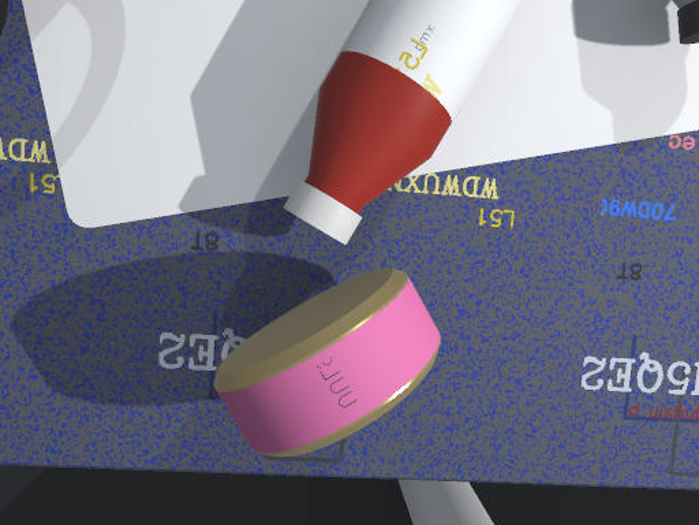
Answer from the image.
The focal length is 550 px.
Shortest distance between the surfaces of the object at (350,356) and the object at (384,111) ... 0.6 in
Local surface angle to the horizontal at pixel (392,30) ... 28 degrees
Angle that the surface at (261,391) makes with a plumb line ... 60 degrees
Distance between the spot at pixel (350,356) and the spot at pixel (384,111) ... 3.5 in
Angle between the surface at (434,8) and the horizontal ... 7 degrees
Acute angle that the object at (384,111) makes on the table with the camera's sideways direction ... 59 degrees
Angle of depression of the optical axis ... 83 degrees
